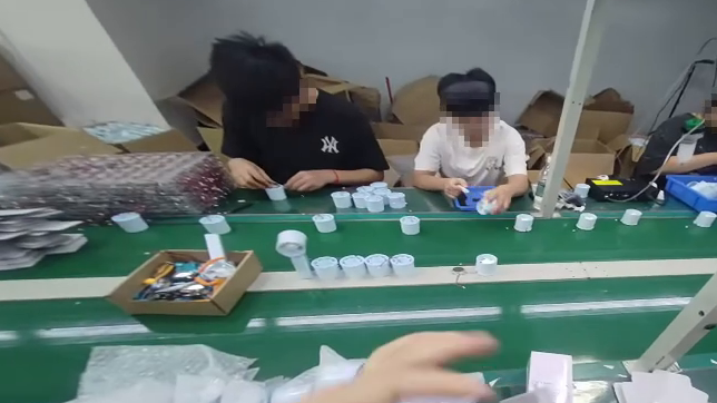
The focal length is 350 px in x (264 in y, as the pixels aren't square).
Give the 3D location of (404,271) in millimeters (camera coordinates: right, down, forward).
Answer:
(100, 220, 874)

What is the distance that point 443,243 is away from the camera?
1.126 metres

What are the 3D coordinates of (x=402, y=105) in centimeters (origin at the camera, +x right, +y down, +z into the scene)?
(45.8, -120.7, 388.1)

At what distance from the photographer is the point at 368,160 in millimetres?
1558

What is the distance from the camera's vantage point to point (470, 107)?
1188 millimetres

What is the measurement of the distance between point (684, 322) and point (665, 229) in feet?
2.946

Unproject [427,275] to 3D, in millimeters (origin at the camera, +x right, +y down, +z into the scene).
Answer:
(155, 237, 862)

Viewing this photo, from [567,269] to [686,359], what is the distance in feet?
1.293

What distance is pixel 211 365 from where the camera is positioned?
66.9cm

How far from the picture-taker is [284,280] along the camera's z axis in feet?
3.100

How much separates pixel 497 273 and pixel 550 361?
37.6 centimetres

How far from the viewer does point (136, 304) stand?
0.917 metres

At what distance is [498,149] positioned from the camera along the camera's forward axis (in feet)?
4.398

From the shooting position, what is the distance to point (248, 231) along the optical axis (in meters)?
1.309

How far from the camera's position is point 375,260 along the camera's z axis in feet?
2.938
